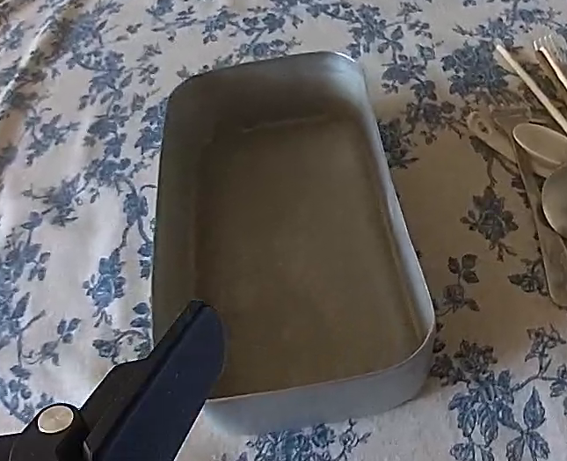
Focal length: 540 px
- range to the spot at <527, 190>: 11.7 inches
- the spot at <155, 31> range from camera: 18.7 inches
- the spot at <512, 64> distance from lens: 14.4 inches
